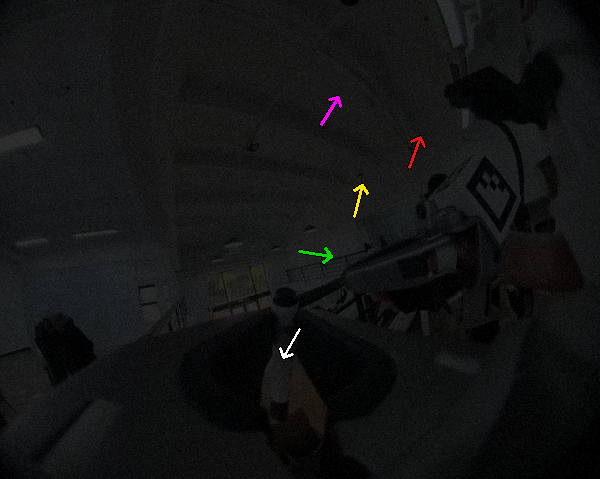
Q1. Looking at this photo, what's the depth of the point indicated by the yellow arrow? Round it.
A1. 5.3 m.

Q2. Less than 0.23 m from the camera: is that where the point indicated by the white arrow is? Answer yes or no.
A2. Yes.

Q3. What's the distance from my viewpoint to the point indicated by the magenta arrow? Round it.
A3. 2.2 m.

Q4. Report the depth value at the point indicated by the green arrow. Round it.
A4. 6.3 m.

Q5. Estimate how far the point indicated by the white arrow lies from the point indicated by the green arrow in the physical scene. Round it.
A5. 6.3 m.

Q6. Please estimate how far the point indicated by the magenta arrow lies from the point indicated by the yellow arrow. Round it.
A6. 3.5 m.

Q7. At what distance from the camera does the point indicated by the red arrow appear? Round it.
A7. 3.6 m.

